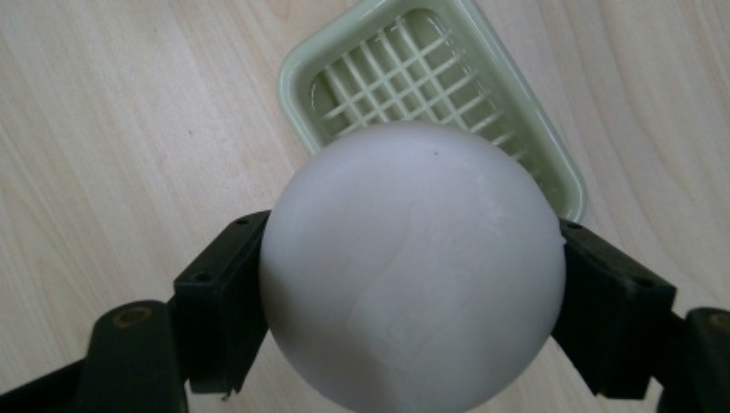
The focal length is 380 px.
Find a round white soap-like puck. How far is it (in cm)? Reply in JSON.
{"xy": [414, 260], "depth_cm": 6.8}
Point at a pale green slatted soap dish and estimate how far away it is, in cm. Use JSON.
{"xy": [407, 61], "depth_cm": 15.3}
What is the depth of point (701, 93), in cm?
16.7
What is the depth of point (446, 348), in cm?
6.9
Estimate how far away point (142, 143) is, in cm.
18.4
